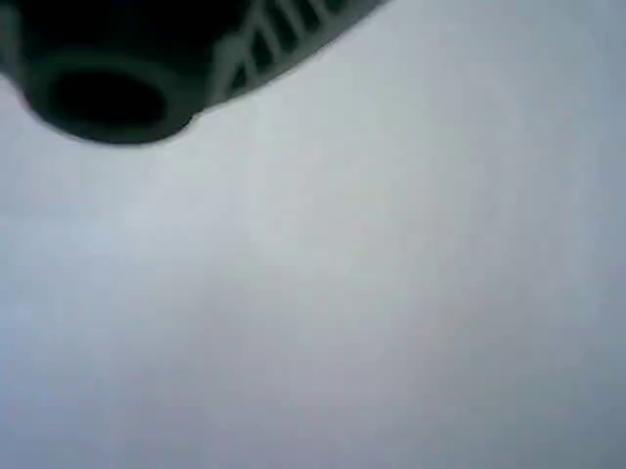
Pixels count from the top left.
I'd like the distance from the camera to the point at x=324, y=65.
Roughly 18.6 cm
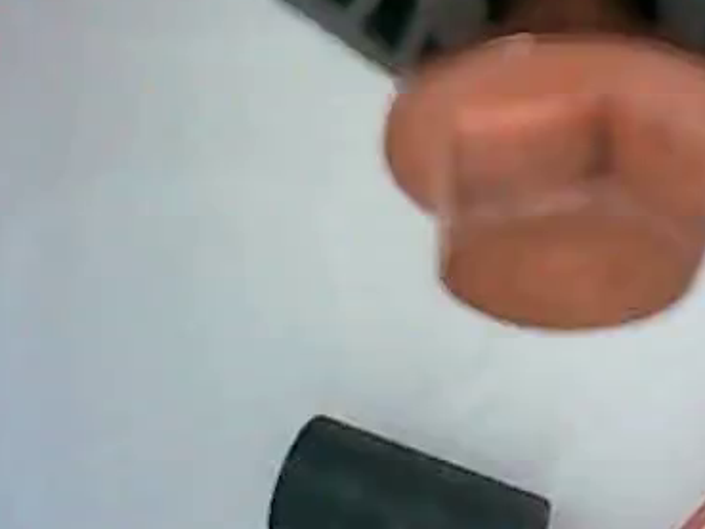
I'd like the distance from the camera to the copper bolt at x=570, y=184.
Roughly 6.7 cm
